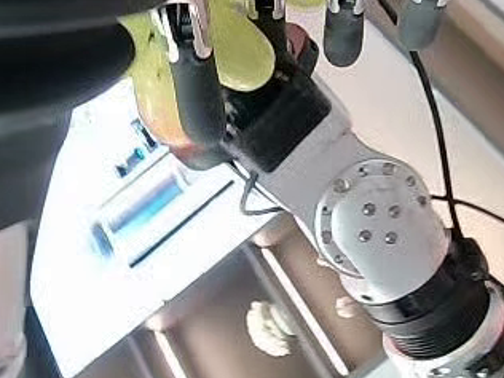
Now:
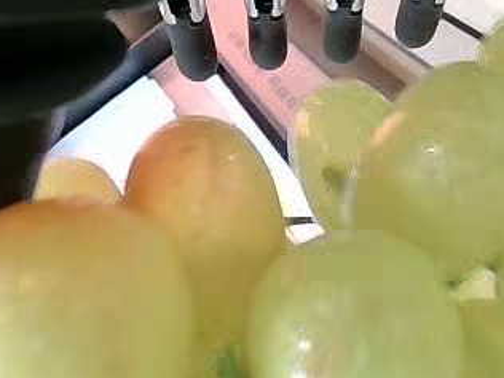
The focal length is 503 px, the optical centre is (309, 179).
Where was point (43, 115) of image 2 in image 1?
on the gripper
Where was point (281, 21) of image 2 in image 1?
on the gripper
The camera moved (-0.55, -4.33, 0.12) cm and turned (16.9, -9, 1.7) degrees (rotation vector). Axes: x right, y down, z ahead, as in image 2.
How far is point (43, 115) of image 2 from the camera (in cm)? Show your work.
In image 1: it moves with the camera, so can't triangulate
Estimated depth ≈ 6.2 cm
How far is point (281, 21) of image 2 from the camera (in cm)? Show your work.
In image 1: it moves with the camera, so can't triangulate
Estimated depth ≈ 15.9 cm
